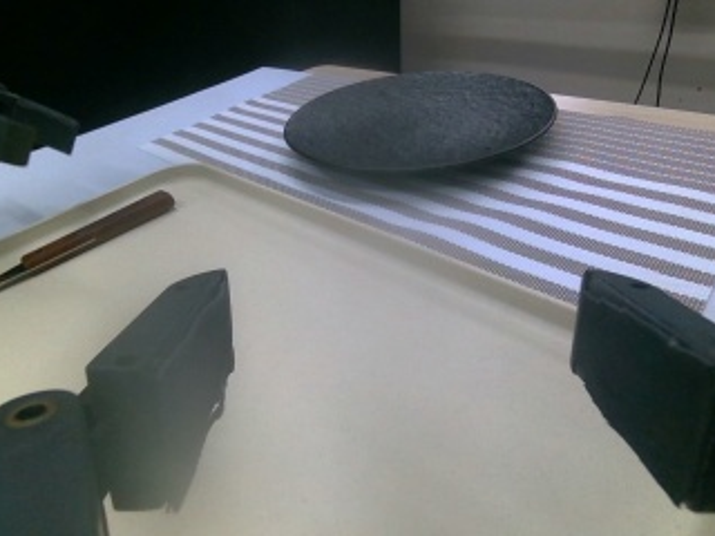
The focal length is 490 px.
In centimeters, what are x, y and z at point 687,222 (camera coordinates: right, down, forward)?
(17.7, -2.5, 25.8)

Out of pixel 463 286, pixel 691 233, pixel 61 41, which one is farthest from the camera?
pixel 61 41

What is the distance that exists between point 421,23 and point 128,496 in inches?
69.11

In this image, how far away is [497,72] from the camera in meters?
1.51

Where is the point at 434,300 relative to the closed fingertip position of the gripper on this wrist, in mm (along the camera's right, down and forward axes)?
(27, 9, 116)

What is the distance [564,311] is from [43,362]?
23.7 cm

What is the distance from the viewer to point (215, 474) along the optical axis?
17.0 cm

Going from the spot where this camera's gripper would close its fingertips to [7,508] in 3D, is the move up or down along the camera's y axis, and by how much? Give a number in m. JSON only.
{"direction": "down", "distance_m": 0.017}

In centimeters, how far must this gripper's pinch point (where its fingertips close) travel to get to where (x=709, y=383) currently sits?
6.2

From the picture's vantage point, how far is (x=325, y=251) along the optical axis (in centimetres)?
27.3

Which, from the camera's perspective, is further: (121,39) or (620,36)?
(620,36)

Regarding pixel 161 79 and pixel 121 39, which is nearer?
pixel 121 39

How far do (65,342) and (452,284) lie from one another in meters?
0.19

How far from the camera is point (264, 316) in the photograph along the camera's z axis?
236 mm

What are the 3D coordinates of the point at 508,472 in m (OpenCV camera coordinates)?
(0.049, 0.066, 0.157)

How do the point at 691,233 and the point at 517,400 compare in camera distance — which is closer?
the point at 517,400

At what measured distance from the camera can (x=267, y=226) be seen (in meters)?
0.30

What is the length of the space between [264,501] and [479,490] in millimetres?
70

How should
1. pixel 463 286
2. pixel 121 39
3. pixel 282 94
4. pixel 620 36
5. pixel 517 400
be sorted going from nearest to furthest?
pixel 517 400
pixel 463 286
pixel 282 94
pixel 121 39
pixel 620 36

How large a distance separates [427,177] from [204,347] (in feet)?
0.90

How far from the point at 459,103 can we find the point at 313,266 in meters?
0.23

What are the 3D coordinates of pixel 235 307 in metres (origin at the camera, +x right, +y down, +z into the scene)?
(-0.061, 0.020, 0.244)

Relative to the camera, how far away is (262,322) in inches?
9.14

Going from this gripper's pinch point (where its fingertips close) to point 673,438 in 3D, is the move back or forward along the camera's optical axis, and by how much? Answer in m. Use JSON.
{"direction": "back", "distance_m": 0.041}

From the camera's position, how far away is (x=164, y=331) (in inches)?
2.92

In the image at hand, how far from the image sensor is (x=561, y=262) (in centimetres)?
24.4

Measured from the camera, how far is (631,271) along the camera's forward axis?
23.3 centimetres
